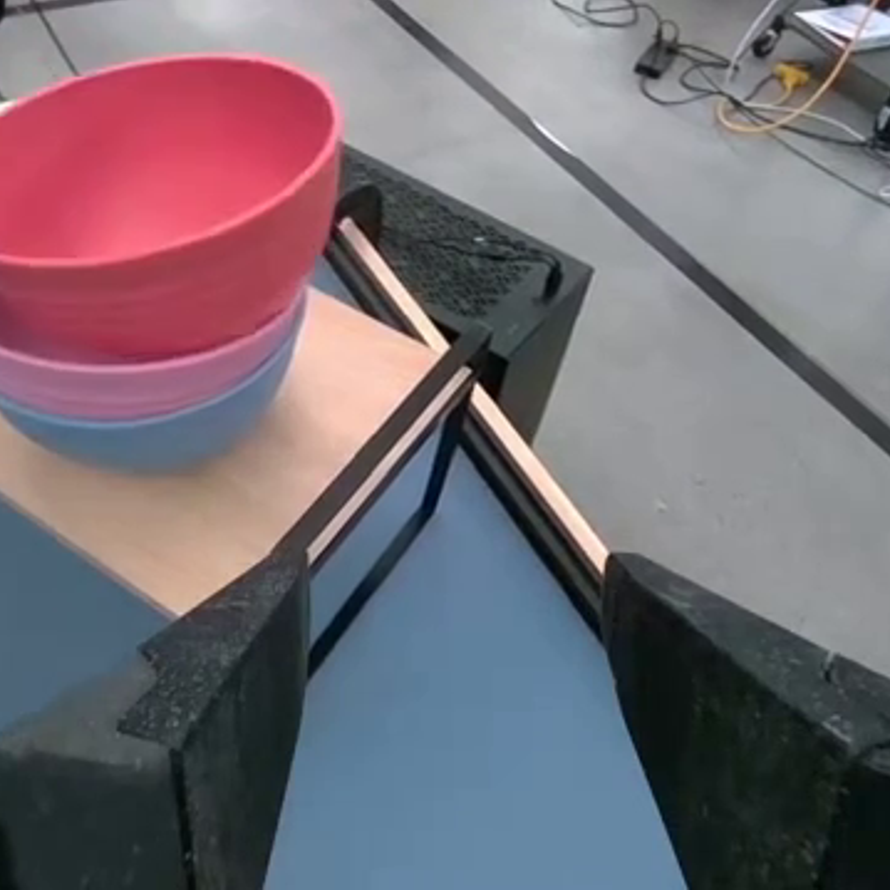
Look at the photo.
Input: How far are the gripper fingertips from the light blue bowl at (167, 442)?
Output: That's about 23.2cm.
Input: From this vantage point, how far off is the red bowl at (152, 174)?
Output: Roughly 36.2cm.
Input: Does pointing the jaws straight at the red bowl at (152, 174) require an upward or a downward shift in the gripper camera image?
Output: That's a move up.
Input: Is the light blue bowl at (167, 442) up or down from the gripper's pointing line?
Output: Go down.
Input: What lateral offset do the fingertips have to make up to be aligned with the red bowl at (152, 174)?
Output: Looks like 11.6cm left.
